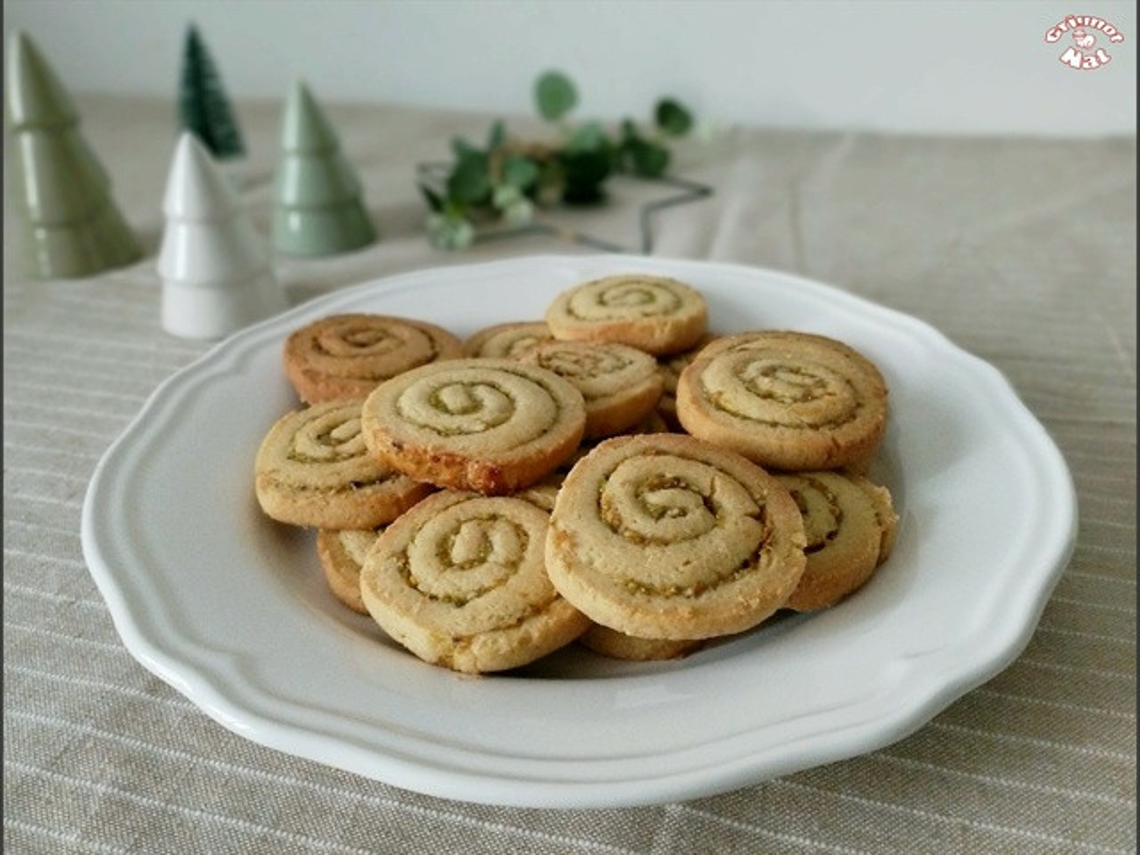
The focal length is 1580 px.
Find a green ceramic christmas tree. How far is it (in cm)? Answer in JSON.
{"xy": [316, 186], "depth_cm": 58.5}
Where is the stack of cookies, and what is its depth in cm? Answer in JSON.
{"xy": [581, 472], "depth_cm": 38.5}
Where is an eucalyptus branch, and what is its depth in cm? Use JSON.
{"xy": [544, 164], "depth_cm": 63.9}
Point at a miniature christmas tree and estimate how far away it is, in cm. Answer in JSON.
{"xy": [211, 253], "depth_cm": 51.6}
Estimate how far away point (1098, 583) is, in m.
0.40
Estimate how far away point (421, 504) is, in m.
0.39
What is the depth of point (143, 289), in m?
0.57
